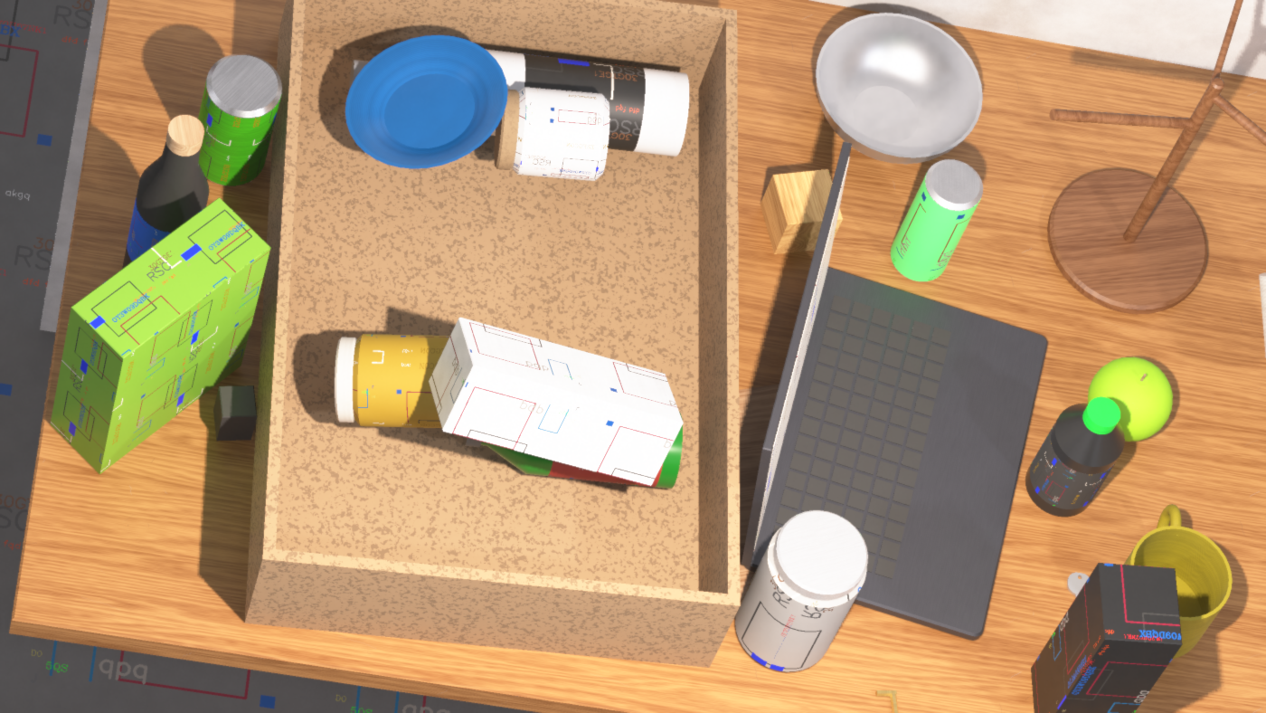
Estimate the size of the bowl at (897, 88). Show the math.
Real span ≈ 15.3 cm
Edges: (838, 29), (955, 146)
Span in pixels = sqrt((955 - 838)^2 + (146 - 29)^2) = 165 px
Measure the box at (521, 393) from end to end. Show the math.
Real span ≈ 21.0 cm
Edges: (434, 369), (675, 436)
Span in pixels = sqrt((675 - 434)^2 + (436 - 369)^2) = 250 px
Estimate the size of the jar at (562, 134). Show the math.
Real span ≈ 9.9 cm
Edges: (495, 128), (608, 138)
Span in pixels = sqrt((608 - 495)^2 + (138 - 128)^2) = 113 px
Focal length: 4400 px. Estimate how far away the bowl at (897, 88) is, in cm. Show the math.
Distance from the camera = focal length * real span / span in pixels = 4400 * 15.3 / 165 = 408.0 cm
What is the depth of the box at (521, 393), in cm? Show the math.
Distance from the camera = focal length * real span / span in pixels = 4400 * 21.0 / 250 = 369.6 cm
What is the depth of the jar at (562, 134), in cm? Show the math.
Distance from the camera = focal length * real span / span in pixels = 4400 * 9.9 / 113 = 385.5 cm
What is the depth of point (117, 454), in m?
3.74
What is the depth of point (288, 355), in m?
3.83
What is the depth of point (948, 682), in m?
3.81
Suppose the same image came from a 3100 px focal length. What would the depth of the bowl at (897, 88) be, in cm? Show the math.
Distance from the camera = focal length * real span / span in pixels = 3100 * 15.3 / 165 = 287.5 cm
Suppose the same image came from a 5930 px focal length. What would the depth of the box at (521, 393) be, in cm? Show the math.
Distance from the camera = focal length * real span / span in pixels = 5930 * 21.0 / 250 = 498.1 cm
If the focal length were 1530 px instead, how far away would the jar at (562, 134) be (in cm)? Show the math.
Distance from the camera = focal length * real span / span in pixels = 1530 * 9.9 / 113 = 134.0 cm
